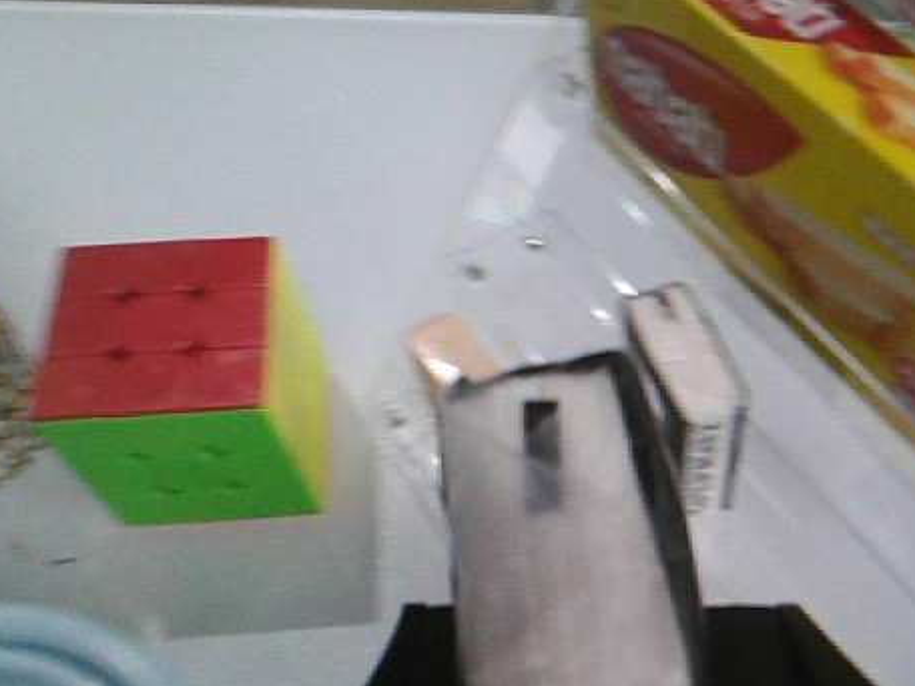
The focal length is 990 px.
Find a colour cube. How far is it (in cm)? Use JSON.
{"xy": [181, 396], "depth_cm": 37.7}
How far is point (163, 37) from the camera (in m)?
0.643
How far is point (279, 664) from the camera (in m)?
0.421
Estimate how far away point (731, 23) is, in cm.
28.6
